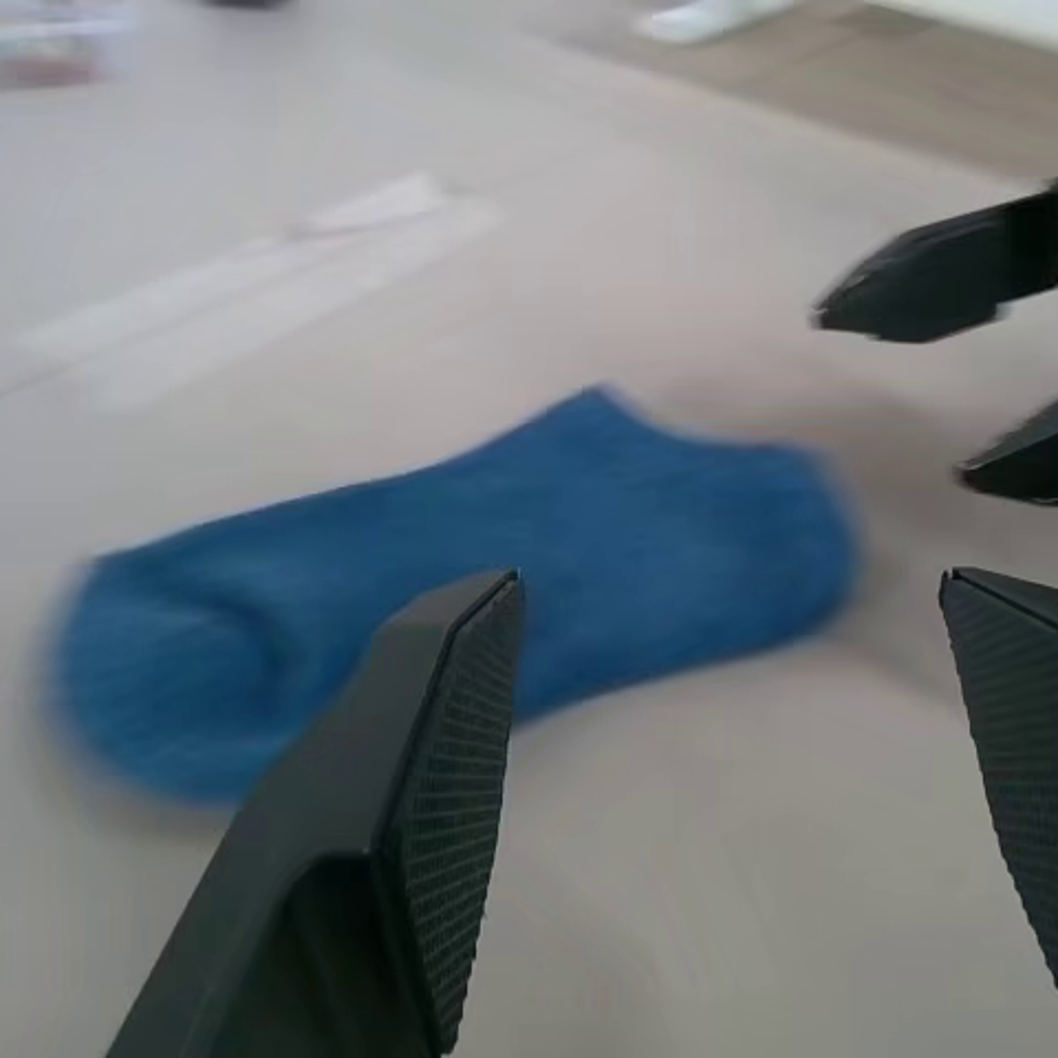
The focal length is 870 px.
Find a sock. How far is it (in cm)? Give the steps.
Position in the image: (668, 552)
Opposite edges: (63, 704), (821, 476)
Apparent size = sqrt((821 - 63)^2 + (704 - 476)^2) = 792 px
Actual size ≈ 16.4 cm
Depth = focal length * actual size / apparent size = 870 * 16.4 / 792 = 18.0 cm
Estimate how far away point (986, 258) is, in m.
0.224
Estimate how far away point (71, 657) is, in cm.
16.3
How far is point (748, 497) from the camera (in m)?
0.207
